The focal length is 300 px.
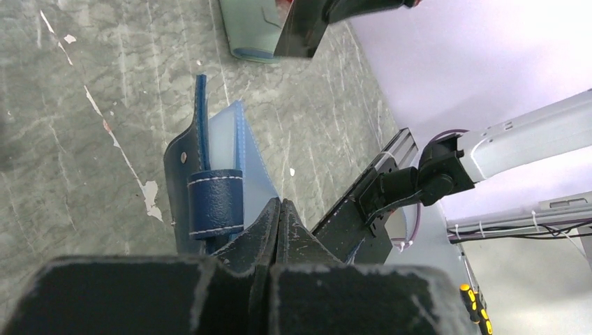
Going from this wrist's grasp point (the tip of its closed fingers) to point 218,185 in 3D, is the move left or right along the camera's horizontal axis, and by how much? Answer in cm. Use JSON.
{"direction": "left", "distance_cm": 2.5}

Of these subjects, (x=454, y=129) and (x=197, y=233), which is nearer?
(x=197, y=233)

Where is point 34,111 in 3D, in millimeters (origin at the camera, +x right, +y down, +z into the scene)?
(-170, -38, 194)

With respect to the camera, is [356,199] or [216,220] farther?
[356,199]

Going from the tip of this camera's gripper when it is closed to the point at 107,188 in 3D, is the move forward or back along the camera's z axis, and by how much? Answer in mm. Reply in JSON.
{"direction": "forward", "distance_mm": 64}

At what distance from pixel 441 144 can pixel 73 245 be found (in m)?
0.459

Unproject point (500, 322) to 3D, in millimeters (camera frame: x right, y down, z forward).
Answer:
(653, 487, 949)

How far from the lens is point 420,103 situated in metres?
0.717

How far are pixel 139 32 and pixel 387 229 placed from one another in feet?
1.466

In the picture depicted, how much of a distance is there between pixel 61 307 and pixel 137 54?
0.279 m

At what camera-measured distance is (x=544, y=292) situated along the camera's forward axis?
2.854 ft

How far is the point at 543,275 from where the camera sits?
0.859 metres

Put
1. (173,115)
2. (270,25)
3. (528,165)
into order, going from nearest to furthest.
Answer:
(173,115)
(270,25)
(528,165)

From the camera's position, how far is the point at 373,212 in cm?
47.4

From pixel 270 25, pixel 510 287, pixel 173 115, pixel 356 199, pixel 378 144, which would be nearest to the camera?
pixel 173 115

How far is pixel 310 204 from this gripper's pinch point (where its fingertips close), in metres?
0.236

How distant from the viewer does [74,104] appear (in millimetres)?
212

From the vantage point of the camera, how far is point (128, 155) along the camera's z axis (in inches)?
9.10

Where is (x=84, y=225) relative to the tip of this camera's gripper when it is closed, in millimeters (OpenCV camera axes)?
(-133, 19, 48)

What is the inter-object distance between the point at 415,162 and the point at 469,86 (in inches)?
7.88

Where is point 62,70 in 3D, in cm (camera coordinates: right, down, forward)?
(-16.6, -7.1, 21.3)

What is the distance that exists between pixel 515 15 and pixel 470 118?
0.687 ft

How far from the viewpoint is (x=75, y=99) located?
21.4 centimetres

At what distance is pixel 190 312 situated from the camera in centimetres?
3.1

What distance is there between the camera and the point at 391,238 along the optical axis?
52.3cm

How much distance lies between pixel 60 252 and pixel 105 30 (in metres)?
0.177

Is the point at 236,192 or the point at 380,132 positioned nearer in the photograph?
the point at 236,192
